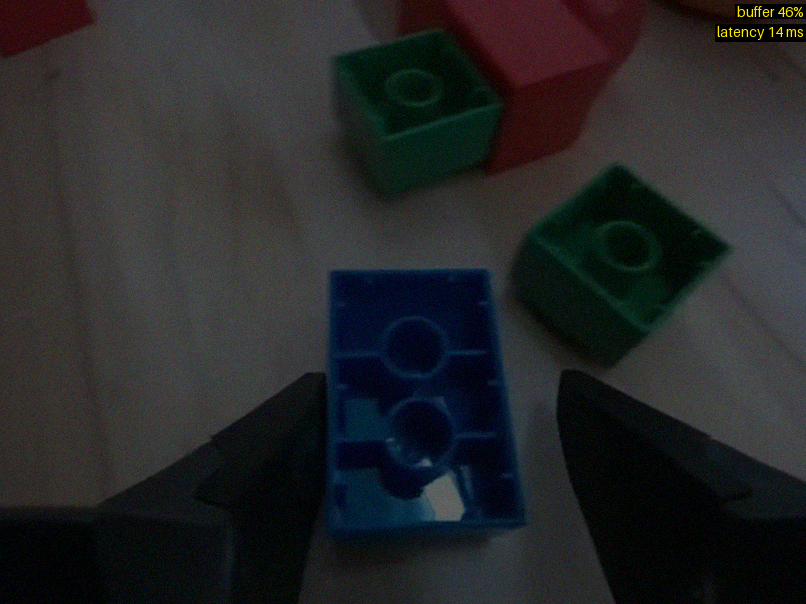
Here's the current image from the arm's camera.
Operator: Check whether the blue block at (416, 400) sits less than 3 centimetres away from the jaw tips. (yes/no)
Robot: yes
